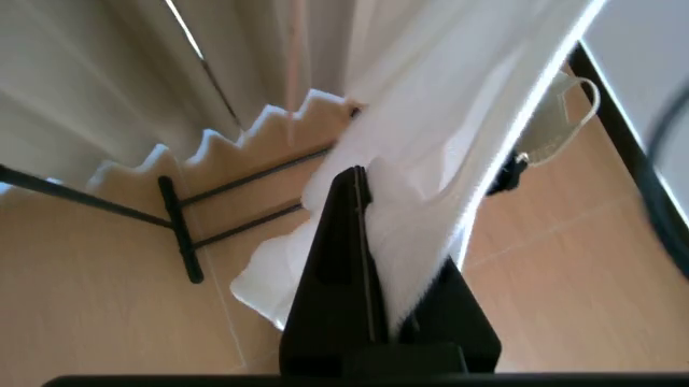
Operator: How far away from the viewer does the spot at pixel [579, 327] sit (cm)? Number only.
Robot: 126.9
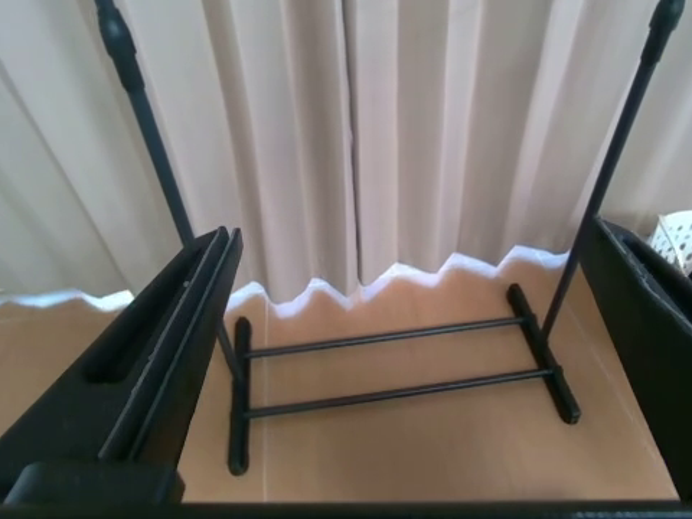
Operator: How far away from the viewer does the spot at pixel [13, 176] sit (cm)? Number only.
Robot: 107.3
